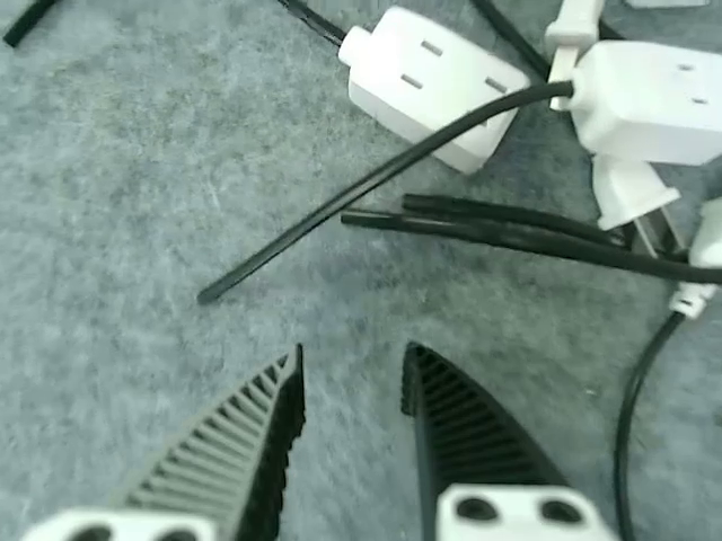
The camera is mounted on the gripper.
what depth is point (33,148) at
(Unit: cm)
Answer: ~16.3 cm.
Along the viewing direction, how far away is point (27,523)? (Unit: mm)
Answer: ~154 mm.
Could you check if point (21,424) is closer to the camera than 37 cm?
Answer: Yes.
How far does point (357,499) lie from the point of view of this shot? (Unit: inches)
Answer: ~6.2 in.
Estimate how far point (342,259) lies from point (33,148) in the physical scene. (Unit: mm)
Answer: ~105 mm.
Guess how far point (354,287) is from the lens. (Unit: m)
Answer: ~0.164 m.
